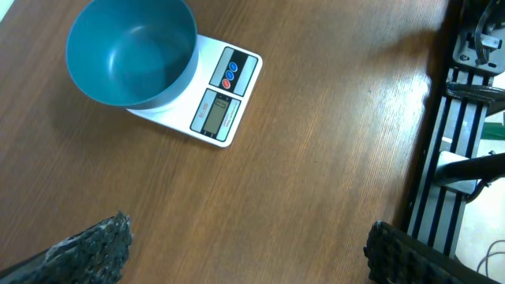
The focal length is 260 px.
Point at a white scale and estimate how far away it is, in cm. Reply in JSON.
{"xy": [203, 113], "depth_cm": 37.5}
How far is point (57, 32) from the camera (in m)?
0.449
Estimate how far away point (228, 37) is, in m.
0.423
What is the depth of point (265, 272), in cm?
34.2
